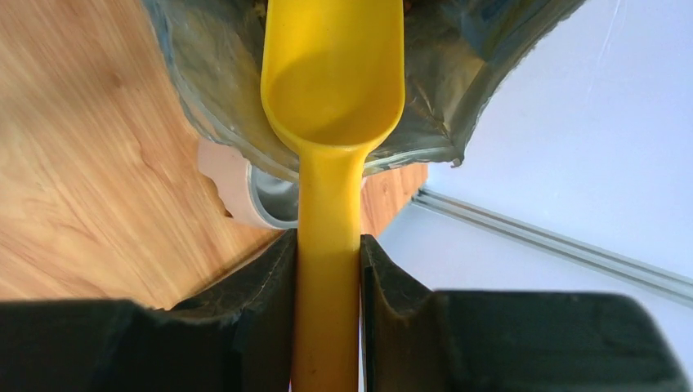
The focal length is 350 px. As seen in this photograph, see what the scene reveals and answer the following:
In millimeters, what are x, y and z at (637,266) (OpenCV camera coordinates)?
(491, 121, 579)

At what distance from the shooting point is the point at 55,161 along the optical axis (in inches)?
8.88

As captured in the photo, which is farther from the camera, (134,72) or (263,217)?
(263,217)

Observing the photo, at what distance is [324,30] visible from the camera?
0.143 metres

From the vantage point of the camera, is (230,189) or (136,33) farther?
(230,189)

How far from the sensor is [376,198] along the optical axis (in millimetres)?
590

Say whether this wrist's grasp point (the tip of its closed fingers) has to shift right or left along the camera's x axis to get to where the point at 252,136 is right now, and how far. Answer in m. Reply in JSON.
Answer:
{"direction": "left", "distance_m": 0.030}

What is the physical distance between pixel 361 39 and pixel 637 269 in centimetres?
67.7

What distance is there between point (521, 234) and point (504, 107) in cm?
25.7

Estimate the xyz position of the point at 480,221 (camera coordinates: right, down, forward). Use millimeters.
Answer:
(280, 57, 715)

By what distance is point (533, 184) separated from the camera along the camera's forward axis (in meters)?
0.614

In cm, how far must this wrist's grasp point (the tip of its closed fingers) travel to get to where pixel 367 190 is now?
41.2

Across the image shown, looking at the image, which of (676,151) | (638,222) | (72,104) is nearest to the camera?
(72,104)

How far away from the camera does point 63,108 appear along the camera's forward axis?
220mm

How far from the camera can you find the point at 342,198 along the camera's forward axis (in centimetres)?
12.3

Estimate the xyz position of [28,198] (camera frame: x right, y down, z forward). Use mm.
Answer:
(-200, 3, 221)

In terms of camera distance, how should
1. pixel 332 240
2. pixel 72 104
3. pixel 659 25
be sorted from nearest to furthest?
1. pixel 332 240
2. pixel 72 104
3. pixel 659 25

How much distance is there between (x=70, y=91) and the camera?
220mm

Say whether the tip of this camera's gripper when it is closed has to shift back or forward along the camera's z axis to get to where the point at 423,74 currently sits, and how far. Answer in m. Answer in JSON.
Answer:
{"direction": "forward", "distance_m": 0.025}

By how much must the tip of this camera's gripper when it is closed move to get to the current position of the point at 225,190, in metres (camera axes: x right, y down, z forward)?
(-0.097, -0.021, 0.159)

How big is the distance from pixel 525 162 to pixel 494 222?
0.501ft

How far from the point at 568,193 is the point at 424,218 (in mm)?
272

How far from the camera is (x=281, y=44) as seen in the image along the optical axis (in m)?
0.142

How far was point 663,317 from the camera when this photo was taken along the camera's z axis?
1.774 ft

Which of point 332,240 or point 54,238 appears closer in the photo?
point 332,240

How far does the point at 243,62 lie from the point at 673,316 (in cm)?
72.5

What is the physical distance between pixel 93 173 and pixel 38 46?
0.084 metres
